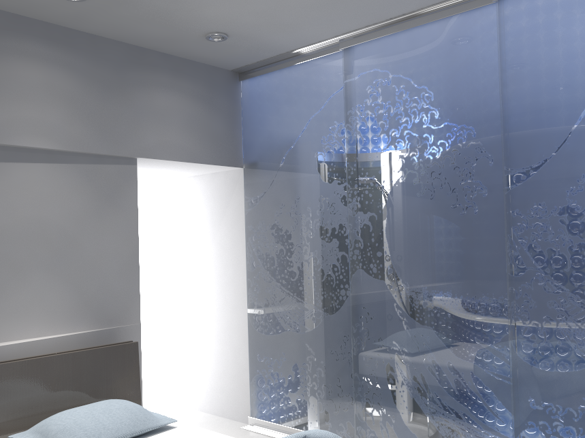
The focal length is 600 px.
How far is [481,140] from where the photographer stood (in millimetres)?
3341

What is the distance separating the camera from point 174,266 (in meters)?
5.34

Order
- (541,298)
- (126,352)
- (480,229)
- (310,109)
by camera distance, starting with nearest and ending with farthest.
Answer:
(541,298)
(480,229)
(126,352)
(310,109)

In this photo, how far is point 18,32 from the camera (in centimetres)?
343

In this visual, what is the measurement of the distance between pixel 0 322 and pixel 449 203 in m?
2.61

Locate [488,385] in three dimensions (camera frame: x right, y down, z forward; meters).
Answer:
(1.07, 0.91, 3.30)

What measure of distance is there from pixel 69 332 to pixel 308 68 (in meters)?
2.35

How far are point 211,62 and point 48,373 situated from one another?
7.99 feet

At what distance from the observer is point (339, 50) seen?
405cm

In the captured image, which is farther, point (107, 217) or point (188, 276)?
point (188, 276)

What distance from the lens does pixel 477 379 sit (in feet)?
11.0

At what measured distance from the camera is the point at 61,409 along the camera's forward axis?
3.32 meters

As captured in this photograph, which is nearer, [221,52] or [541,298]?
[541,298]

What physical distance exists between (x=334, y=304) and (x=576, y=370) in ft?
5.17

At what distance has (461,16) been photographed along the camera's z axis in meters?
3.43

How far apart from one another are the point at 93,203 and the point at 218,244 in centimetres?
135

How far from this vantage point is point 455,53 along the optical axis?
3454 mm

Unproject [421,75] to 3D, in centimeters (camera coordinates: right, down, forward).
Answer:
(77, -85, 360)

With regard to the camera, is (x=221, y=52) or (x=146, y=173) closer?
(x=221, y=52)

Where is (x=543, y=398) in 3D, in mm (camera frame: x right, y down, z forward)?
(1279, 920, 3077)

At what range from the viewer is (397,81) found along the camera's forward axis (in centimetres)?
372

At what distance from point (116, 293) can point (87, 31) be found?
1650 mm

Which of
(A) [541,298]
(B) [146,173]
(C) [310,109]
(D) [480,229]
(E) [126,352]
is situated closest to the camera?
(A) [541,298]
